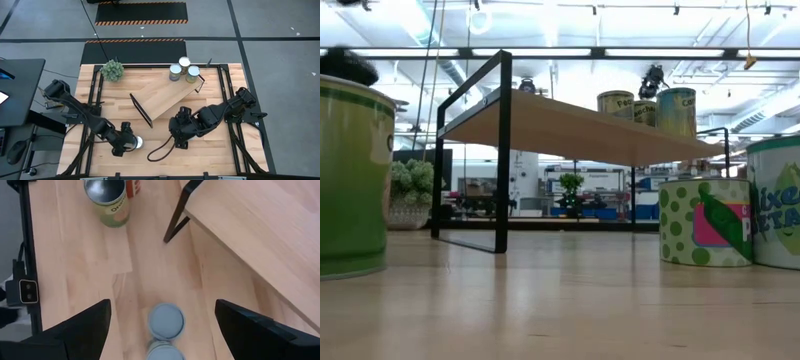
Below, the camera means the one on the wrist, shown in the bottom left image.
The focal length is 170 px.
the move, not forward, that aims the claw at the green-labelled can located at (108, 198), in mm? Spell it out.
Left by seventy-eight millimetres; up by seventy-five millimetres
